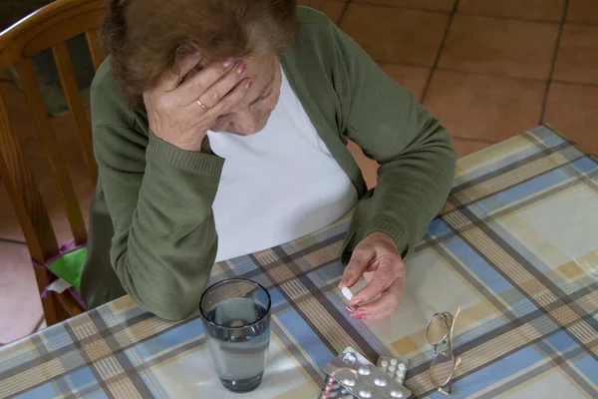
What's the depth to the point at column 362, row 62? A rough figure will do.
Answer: 1.60 m.
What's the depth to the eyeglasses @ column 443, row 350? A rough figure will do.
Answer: 1.37 m.
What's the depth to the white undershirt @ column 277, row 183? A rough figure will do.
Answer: 1.59 m.
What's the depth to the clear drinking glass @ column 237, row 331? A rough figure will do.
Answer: 1.30 m.
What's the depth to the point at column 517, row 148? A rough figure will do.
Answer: 1.66 m.
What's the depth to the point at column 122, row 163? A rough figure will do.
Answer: 1.49 m.
